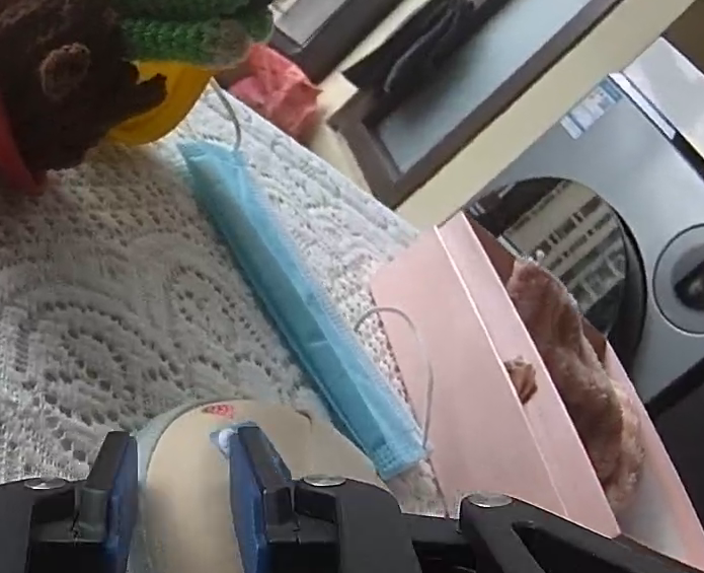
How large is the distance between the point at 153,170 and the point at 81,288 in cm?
10.0

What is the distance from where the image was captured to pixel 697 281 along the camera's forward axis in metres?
1.175

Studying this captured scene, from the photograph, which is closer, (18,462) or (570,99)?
(18,462)

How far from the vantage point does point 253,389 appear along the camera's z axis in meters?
0.269

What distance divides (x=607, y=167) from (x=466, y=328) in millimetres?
1125

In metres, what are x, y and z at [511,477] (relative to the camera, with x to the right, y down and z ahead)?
(0.070, 0.080, 0.312)

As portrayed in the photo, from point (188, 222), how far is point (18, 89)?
0.124 metres

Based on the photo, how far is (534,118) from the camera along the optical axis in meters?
1.630

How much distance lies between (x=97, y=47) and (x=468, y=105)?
1692 mm

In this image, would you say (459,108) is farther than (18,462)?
Yes

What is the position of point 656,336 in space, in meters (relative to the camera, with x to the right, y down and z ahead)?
(0.511, 0.083, 1.189)

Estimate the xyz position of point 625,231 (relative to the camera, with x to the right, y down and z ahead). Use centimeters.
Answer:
(49.1, -9.2, 128.8)

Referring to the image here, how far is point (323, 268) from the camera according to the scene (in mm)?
390

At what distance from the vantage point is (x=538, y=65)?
1674 mm

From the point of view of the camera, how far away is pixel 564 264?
4.262 ft

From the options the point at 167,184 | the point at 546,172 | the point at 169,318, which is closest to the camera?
the point at 169,318

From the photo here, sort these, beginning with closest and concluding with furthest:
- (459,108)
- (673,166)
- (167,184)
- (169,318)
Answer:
1. (169,318)
2. (167,184)
3. (673,166)
4. (459,108)

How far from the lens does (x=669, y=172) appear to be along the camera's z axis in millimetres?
1283

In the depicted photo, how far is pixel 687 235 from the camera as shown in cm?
121.5

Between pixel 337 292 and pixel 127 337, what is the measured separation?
0.168m

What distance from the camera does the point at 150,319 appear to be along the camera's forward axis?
0.810 feet

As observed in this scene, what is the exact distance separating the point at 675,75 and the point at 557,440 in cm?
131.2

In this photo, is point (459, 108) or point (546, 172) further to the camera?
point (459, 108)
